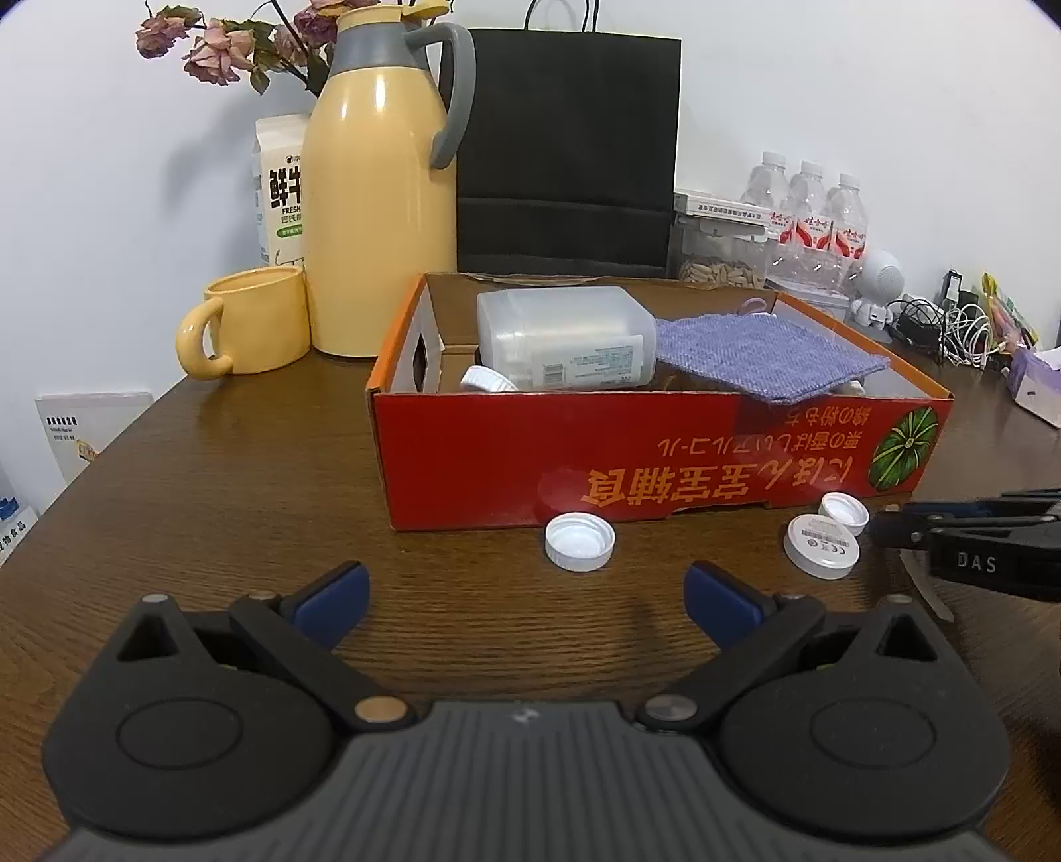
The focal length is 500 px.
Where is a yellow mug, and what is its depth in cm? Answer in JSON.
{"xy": [256, 312], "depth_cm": 35.4}
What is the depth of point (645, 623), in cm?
18.0
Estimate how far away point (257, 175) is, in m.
0.40
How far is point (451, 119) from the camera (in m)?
0.31
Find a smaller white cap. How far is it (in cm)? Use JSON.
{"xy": [580, 540], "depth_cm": 20.8}
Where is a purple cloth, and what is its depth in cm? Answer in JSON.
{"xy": [768, 357], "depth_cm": 22.2}
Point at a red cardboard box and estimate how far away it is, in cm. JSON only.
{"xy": [462, 459], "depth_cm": 19.9}
